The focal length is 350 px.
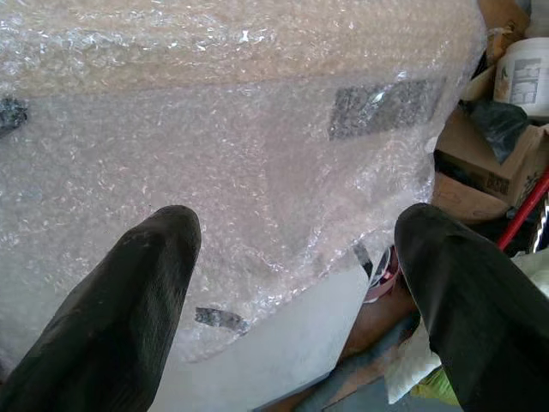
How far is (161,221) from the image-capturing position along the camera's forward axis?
0.278ft

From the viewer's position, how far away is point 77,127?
0.683 feet

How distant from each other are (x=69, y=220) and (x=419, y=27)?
0.301 m

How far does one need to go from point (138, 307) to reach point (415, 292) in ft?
0.224

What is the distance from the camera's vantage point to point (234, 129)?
0.245m

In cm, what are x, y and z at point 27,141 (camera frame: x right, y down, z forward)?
(-15.0, -3.7, 20.2)

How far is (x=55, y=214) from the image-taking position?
0.229 metres

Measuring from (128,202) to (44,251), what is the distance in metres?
0.068

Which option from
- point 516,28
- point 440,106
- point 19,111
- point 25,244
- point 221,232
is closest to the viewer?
point 19,111

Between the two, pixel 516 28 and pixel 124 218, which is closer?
pixel 124 218

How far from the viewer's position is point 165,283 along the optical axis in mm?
75

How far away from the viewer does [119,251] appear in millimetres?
69

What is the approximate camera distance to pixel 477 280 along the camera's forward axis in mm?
65

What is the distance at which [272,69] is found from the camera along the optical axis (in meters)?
0.231

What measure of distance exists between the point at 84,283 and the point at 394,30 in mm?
276

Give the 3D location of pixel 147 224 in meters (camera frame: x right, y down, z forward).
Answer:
(-0.032, 0.005, 0.082)

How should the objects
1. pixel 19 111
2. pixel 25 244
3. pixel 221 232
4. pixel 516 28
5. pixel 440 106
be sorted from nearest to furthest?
1. pixel 19 111
2. pixel 25 244
3. pixel 221 232
4. pixel 440 106
5. pixel 516 28

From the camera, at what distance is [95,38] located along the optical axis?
0.188 m

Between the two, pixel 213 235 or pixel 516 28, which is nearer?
pixel 213 235

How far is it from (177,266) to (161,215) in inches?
0.60

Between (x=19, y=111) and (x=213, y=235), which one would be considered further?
(x=213, y=235)

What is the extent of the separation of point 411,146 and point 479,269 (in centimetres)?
30.6

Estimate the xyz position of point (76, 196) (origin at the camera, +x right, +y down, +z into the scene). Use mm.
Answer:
(-136, -5, 228)
